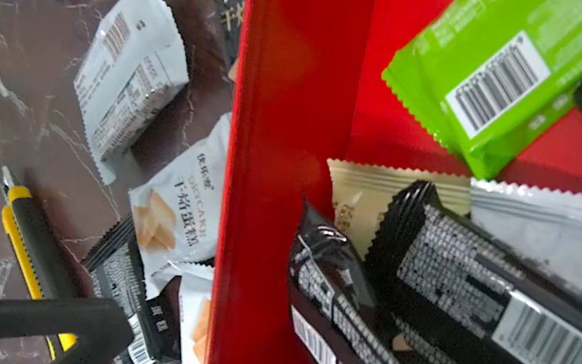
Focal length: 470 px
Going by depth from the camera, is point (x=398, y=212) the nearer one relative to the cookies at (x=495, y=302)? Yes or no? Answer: no
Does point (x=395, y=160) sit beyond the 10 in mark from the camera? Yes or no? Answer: no
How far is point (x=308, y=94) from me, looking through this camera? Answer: 16.0 cm
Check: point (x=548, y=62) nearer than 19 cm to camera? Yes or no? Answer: yes
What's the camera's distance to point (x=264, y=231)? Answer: 15.6 cm
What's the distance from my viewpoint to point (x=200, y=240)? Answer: 22.3 cm
